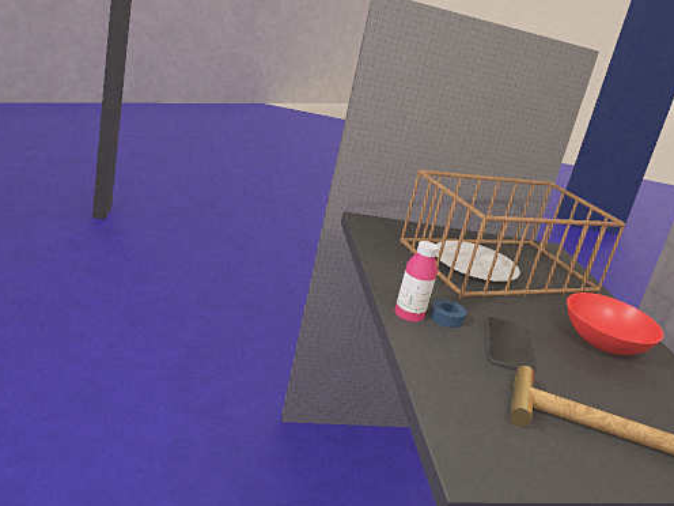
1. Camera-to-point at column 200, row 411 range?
1765 mm
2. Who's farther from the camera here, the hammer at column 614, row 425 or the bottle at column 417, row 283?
The bottle
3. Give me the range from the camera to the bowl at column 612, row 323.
1107 mm
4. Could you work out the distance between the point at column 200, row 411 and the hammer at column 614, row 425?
1208 mm
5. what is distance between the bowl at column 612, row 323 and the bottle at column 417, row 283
400 mm
